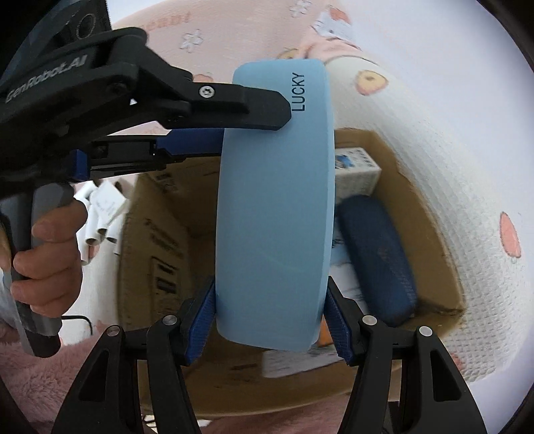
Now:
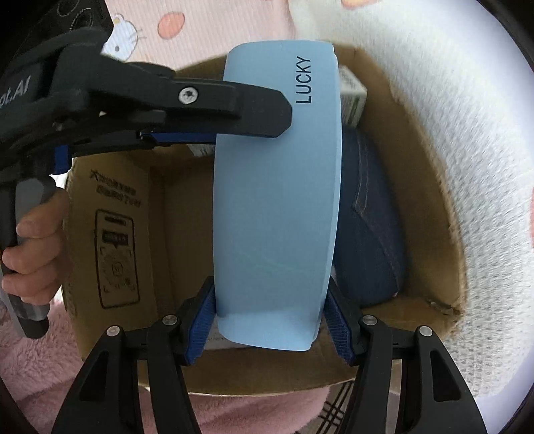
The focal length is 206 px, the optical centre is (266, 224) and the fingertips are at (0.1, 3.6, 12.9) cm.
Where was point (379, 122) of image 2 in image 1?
[388, 188]
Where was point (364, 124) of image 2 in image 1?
[377, 193]
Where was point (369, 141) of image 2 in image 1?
[381, 204]
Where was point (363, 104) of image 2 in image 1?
[377, 178]
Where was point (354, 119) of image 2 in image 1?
[370, 189]
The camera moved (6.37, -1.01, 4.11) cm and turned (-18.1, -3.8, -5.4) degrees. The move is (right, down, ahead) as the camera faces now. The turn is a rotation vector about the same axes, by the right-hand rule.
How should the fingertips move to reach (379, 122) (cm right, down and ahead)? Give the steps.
Match in image 1: (388, 188)
Lens distortion: too large to triangulate
Estimated depth ≈ 13.5 cm
Right of the camera ≈ 9.4 cm
Down from the camera ≈ -8.5 cm
From the fingertips = (right, down, depth) − fingertips = (9.4, -8.5, 13.5) − (0.1, 3.6, 12.9) = (9.3, -12.1, 0.6) cm
Between the fingers? no
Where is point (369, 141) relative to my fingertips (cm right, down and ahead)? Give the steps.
Match in image 1: (381, 204)
Lens distortion: too large to triangulate
Estimated depth ≈ 14.7 cm
Right of the camera ≈ 8.7 cm
Down from the camera ≈ -7.0 cm
From the fingertips = (right, down, depth) − fingertips = (8.7, -7.0, 14.7) − (0.1, 3.6, 12.9) = (8.6, -10.6, 1.8) cm
Between the fingers? no
